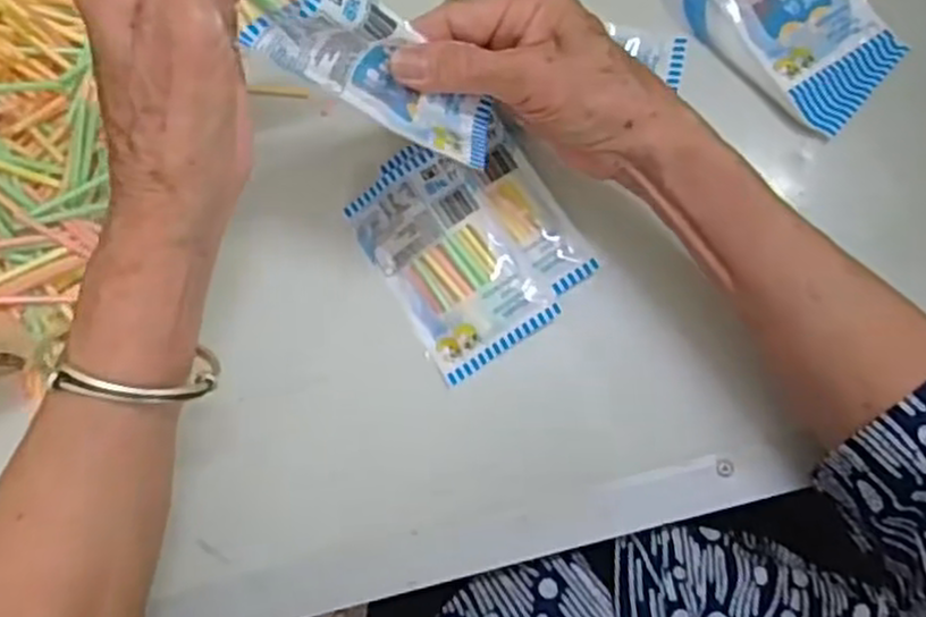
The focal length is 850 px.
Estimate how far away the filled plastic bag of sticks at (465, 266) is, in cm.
42.2
